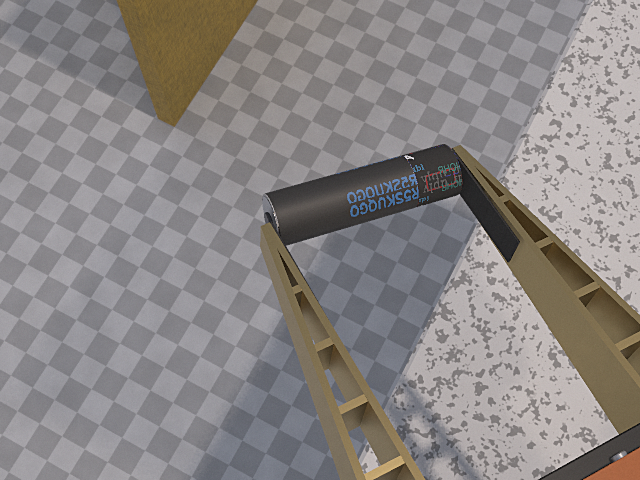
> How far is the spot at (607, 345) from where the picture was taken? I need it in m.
0.259 metres.
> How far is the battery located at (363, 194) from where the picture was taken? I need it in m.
0.285 metres.
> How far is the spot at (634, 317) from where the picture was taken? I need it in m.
0.265 metres.
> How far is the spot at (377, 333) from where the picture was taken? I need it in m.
1.300 metres.
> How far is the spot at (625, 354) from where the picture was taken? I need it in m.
0.269 metres.
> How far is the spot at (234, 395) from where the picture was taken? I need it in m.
1.267 metres.
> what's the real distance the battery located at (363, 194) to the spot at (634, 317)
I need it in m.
0.091 metres.
